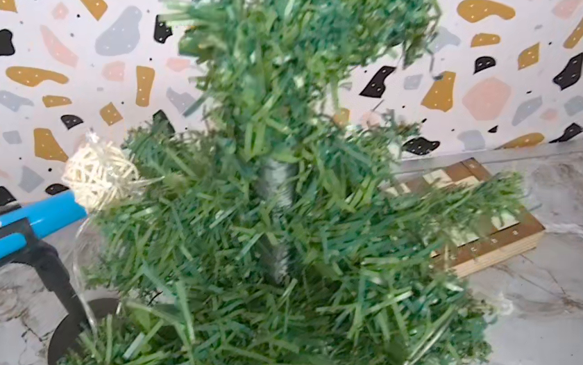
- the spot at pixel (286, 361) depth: 15.3 centimeters
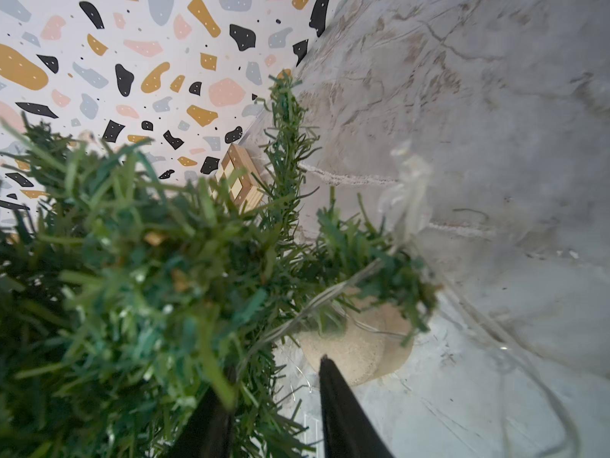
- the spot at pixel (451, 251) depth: 21.9 centimeters
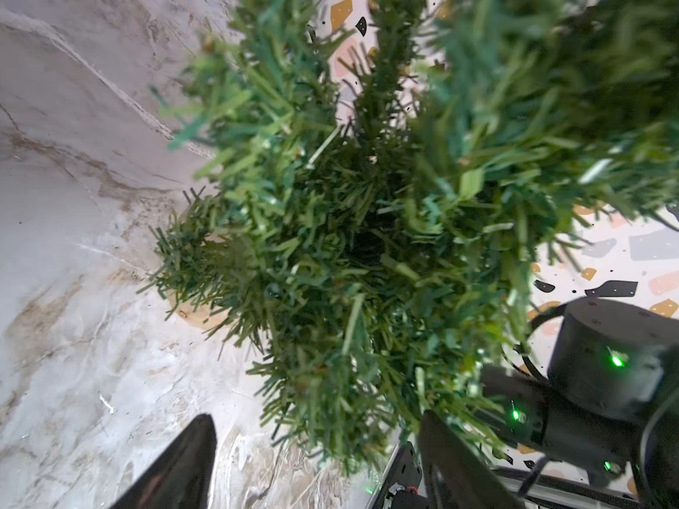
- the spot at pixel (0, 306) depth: 17.2 centimeters
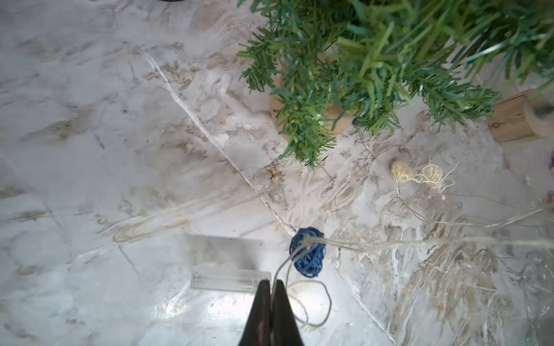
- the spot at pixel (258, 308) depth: 7.1 centimeters
